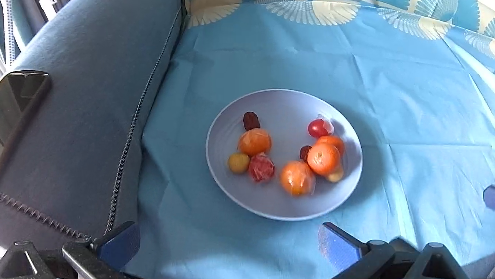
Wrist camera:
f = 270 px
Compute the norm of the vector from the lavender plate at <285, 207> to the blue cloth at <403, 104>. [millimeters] 294
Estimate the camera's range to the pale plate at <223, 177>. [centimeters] 31.4
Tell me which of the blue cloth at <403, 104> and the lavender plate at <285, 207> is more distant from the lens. blue cloth
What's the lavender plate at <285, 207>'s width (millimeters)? 197
